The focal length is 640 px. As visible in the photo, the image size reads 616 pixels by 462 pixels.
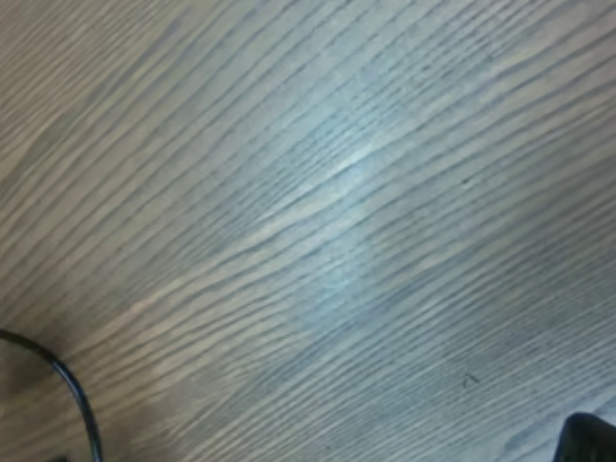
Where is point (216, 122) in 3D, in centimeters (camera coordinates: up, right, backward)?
(6.1, -5.2, -35.0)

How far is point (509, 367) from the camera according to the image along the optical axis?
333 millimetres

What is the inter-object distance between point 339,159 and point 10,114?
0.207 m

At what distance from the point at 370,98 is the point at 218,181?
0.095 meters

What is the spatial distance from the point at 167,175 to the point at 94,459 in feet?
0.604

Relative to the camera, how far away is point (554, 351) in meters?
0.328

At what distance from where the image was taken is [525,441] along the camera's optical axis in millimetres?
336

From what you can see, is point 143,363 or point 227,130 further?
point 143,363

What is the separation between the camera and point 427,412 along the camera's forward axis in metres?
0.344

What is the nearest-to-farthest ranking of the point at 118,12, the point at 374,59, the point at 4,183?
the point at 374,59
the point at 118,12
the point at 4,183

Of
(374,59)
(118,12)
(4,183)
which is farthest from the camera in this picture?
(4,183)

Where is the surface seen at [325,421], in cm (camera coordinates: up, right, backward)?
(-10.5, 0.9, -35.7)

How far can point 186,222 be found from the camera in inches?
14.17

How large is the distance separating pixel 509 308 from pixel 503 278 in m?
0.015

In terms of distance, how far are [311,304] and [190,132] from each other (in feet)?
0.386

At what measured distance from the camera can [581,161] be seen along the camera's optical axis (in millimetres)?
315

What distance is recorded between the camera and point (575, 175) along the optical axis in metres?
0.316

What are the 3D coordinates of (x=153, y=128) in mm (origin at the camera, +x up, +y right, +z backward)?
(59, -89, -357)

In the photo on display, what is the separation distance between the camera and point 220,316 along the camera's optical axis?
36.2cm

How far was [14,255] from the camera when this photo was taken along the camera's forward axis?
38.6 centimetres

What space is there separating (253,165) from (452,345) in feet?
0.465

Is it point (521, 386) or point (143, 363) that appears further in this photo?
point (143, 363)
